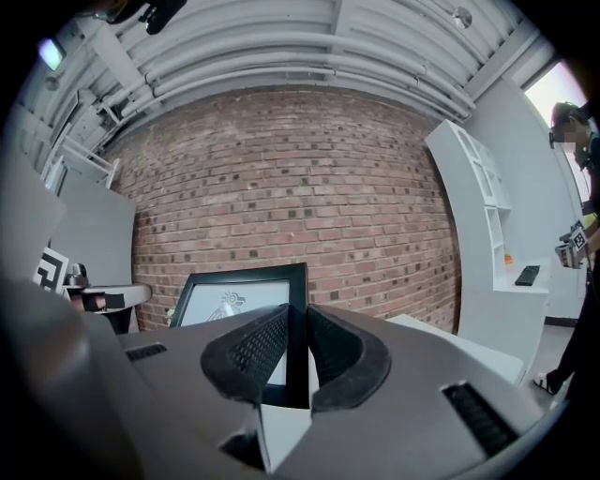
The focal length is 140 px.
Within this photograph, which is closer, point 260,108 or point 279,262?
point 279,262

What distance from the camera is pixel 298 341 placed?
9.9cm

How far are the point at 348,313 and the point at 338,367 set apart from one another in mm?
38

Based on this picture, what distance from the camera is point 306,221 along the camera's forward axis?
2.181 ft

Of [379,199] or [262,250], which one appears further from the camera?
[379,199]

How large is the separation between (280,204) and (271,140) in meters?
0.417

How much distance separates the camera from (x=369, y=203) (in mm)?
698

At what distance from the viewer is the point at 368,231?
677mm

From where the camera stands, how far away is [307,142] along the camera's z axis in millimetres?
729

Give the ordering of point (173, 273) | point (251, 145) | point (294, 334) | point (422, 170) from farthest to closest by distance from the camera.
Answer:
1. point (422, 170)
2. point (251, 145)
3. point (173, 273)
4. point (294, 334)

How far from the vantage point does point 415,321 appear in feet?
1.606

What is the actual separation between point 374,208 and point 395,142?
594 mm

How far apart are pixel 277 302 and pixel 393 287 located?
0.756m

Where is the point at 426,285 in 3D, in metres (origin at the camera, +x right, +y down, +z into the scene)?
(0.746, 0.282, 0.654)

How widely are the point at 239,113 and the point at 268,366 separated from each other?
121.5 centimetres

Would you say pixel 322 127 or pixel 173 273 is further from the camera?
pixel 322 127

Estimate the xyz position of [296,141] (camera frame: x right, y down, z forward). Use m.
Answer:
(-0.021, -0.560, 0.726)

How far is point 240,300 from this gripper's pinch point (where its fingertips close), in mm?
56

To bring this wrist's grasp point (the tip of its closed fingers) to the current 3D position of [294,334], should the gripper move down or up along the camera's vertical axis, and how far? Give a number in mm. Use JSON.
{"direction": "down", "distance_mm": 25}

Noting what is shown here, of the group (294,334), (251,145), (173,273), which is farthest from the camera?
(251,145)

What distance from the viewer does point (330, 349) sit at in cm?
7.7

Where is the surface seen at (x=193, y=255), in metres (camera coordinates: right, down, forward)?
(-0.532, 0.088, 0.608)

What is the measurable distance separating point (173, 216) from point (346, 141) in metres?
1.096

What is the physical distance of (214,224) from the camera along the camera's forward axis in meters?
0.636

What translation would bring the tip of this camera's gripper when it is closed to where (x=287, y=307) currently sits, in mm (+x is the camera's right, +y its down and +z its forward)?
(-4, 4, 1)

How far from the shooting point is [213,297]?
0.433ft

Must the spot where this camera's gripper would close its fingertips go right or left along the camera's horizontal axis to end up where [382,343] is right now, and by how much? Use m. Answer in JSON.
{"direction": "right", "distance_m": 0.046}
